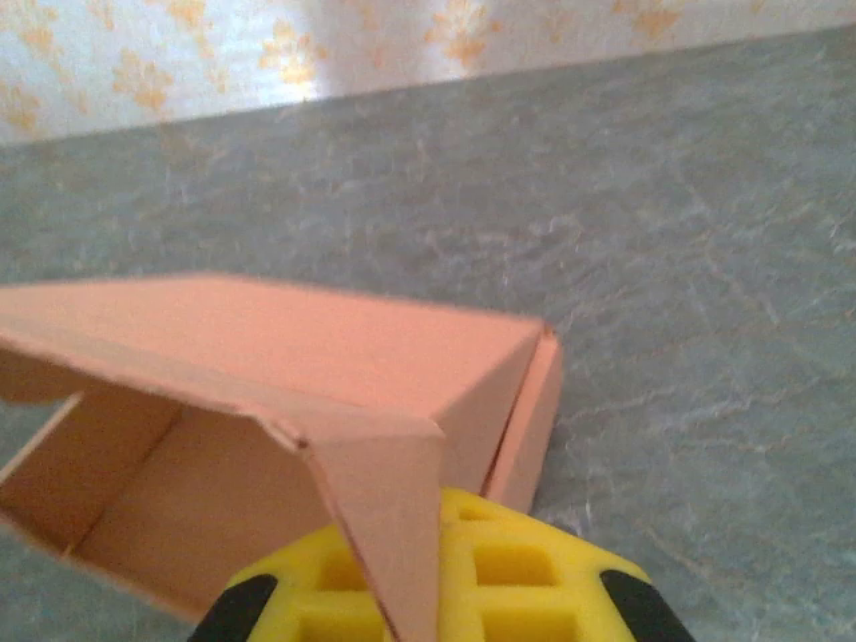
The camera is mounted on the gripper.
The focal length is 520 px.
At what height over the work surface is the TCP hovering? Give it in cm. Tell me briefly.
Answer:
The fingertips are 7.7 cm off the work surface.
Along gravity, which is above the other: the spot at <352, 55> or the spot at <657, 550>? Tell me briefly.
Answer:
The one that's higher is the spot at <352, 55>.
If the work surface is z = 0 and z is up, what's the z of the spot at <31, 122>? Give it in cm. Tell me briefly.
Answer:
Measured up from the work surface, the spot at <31, 122> is at 1.7 cm.
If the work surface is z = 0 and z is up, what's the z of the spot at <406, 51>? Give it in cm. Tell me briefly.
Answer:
Relative to the work surface, the height of the spot at <406, 51> is 2.6 cm.
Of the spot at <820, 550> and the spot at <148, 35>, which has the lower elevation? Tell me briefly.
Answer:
Of the spot at <820, 550> and the spot at <148, 35>, the spot at <820, 550> is lower.
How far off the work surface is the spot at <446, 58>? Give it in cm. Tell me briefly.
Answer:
The spot at <446, 58> is 1.6 cm above the work surface.
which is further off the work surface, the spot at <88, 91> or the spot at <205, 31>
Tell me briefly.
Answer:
Of the spot at <88, 91> and the spot at <205, 31>, the spot at <205, 31> is higher.
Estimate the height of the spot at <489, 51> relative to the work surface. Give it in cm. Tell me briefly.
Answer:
Measured up from the work surface, the spot at <489, 51> is at 1.7 cm.
